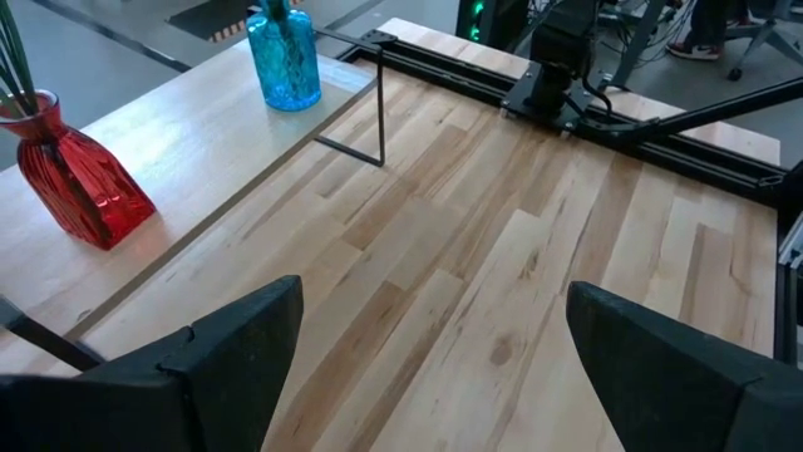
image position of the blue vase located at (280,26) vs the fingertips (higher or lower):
Higher.
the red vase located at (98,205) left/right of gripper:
Left.
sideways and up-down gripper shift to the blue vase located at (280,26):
Left by 0.13 meters and up by 0.11 meters.
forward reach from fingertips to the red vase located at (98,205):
0.19 meters.
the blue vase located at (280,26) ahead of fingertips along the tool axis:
0.33 meters.
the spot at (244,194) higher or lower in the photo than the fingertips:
Higher.
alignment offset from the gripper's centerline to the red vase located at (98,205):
Left by 0.24 meters and down by 0.03 meters.
